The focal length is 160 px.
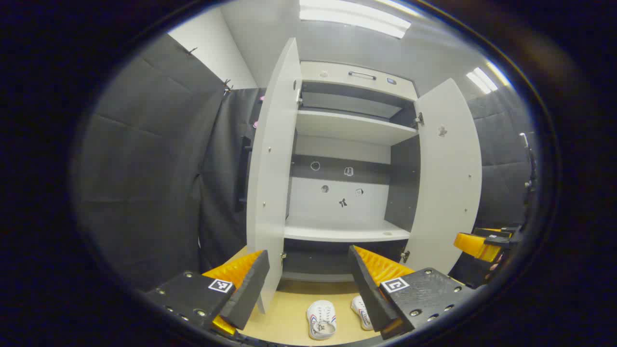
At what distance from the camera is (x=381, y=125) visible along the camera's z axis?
18.95 inches

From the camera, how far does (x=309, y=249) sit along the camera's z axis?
652 mm

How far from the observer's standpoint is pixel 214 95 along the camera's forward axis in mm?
763

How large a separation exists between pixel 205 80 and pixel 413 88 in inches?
54.08

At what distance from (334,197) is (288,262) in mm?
380

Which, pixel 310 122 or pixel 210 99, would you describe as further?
pixel 210 99

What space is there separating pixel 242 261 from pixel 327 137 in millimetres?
669

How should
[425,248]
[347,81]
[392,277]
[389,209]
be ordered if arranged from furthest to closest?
[389,209] → [347,81] → [425,248] → [392,277]

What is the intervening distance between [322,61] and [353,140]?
43.7cm

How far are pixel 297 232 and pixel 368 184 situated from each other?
43.5 centimetres

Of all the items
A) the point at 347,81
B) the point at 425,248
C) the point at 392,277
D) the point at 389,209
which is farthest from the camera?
the point at 389,209

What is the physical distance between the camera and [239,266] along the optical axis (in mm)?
99

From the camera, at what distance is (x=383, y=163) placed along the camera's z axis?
70.3 centimetres

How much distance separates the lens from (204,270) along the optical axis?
69.0 centimetres

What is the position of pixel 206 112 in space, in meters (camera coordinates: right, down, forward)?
(-0.649, -0.449, 0.744)

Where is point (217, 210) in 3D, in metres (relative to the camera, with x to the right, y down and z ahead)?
(-0.511, 0.228, 0.740)

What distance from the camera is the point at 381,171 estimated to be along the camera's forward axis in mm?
701

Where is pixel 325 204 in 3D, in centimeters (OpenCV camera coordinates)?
(7.7, 15.3, 69.1)

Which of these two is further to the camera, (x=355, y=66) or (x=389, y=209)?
(x=389, y=209)

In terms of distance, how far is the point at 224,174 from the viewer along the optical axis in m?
0.76

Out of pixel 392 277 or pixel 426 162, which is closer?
pixel 392 277

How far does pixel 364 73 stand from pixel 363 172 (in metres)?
0.51

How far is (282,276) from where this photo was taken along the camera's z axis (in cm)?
41.3
